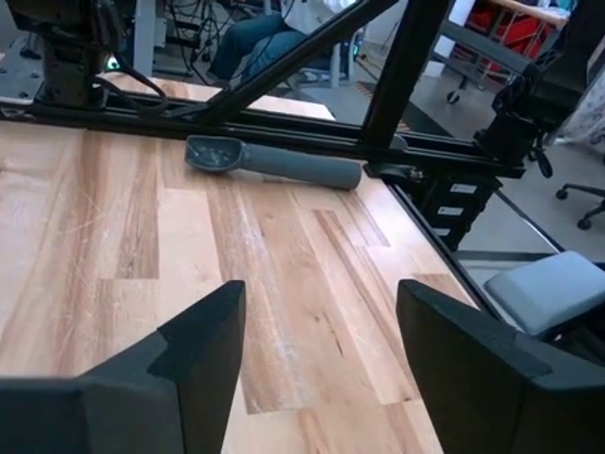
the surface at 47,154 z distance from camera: 38 centimeters
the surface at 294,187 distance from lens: 46 centimeters
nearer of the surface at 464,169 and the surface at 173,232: The surface at 173,232
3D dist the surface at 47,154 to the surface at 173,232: 16 centimeters
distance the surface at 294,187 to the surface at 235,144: 8 centimeters
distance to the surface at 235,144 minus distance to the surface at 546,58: -13 centimeters
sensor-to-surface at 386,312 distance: 34 centimeters
